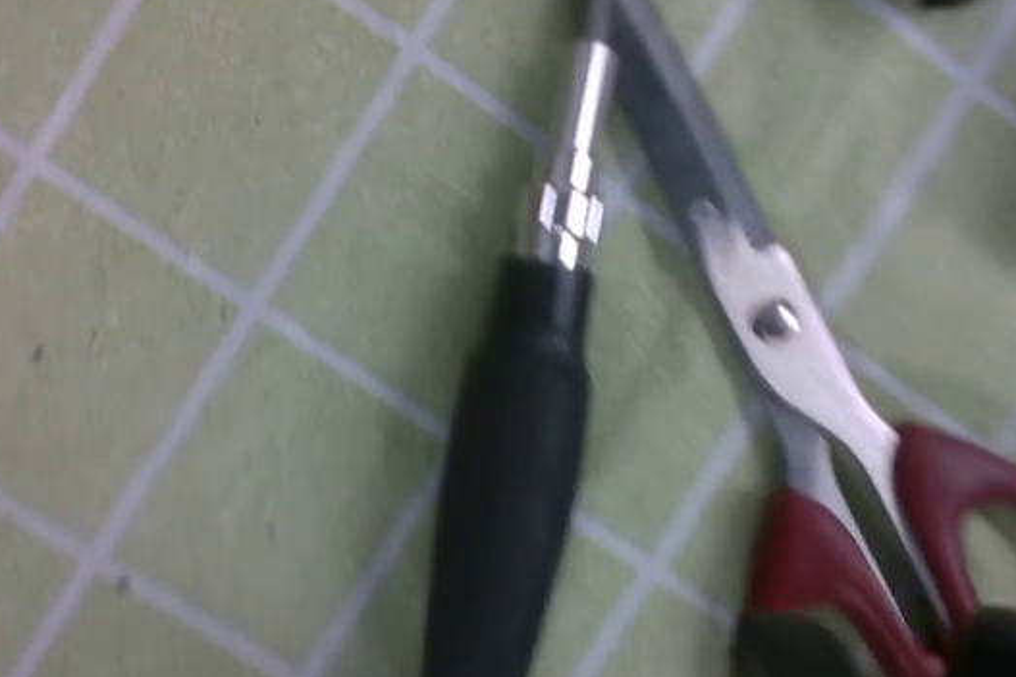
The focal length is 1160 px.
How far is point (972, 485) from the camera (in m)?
0.192
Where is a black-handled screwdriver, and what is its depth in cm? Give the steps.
Location: (523, 396)
Opposite edges: (451, 430), (582, 454)
Size in the image = sqrt((582 - 451)^2 + (454 - 430)^2) = 133 px
Actual size ≈ 2.1 cm
Distance from the camera = focal length * actual size / size in the image = 1160 * 2.1 / 133 = 18.3 cm
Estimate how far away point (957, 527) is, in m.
0.192
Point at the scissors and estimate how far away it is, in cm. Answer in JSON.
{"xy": [932, 477], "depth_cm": 19.1}
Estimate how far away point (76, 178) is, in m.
0.188
